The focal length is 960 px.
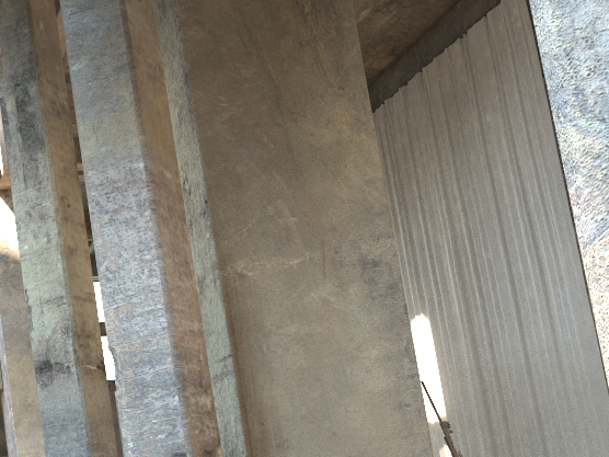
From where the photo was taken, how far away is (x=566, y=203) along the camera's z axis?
49.0 ft

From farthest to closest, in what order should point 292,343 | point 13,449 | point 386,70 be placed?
point 386,70 → point 13,449 → point 292,343

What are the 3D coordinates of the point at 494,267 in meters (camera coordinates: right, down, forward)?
(3.17, 0.68, 16.40)

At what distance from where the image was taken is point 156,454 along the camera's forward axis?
153 inches

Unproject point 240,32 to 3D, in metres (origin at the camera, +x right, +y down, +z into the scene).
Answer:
(-0.36, -1.06, 5.49)

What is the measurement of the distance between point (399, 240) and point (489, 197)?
2.91 m

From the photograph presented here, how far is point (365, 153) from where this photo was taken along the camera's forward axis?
559 centimetres

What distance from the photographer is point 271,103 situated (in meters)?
5.43

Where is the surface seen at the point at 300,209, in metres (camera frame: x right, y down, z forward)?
(-0.02, -0.10, 5.31)

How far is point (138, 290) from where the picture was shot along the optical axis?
4.06 m

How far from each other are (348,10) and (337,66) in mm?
372

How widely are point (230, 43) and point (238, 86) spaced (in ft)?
0.81

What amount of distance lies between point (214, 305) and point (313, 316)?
538mm

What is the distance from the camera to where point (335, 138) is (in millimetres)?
5538

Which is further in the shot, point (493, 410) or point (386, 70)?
point (386, 70)

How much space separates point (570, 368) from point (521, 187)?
9.80ft

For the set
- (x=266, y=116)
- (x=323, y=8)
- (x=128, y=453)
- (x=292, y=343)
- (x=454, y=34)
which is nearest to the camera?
(x=128, y=453)

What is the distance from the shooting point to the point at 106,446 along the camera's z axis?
5658 millimetres

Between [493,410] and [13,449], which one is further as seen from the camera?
[493,410]

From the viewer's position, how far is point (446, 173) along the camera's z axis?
17689mm

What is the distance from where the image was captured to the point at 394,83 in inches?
766

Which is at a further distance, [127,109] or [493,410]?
[493,410]

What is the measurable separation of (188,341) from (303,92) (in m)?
1.96
